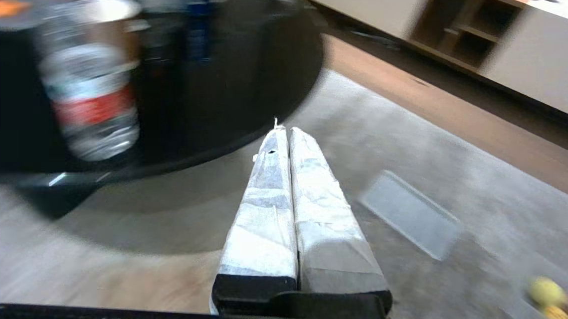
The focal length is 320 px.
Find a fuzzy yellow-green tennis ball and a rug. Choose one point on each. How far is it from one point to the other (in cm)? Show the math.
Fuzzy yellow-green tennis ball: pixel (547, 293), depth ≈ 77.4 cm
Rug: pixel (126, 255), depth ≈ 75.1 cm
Difference in the image plane ≈ 101.2 cm
Depth difference = 77.4 − 75.1 = 2.3 cm
Distance = √(difference in the image plane² + depth difference²) = √(101.2² + 2.3²) = 101.2 cm
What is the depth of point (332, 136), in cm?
113.6
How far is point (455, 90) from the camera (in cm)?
147.7
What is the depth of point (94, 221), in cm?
79.7
